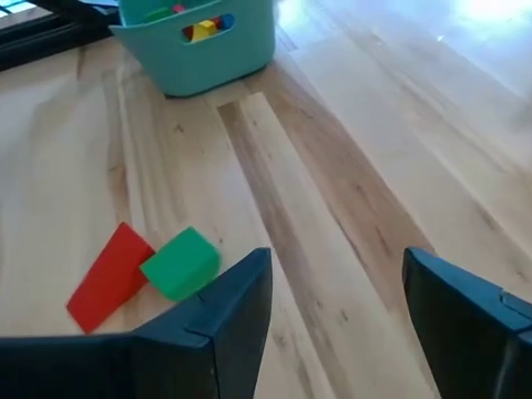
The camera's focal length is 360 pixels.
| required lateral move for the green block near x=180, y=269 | left |
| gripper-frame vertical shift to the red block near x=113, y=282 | down by 67 mm |
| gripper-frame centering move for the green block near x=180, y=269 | left by 86 mm, down by 56 mm |
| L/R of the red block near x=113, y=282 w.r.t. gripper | left |
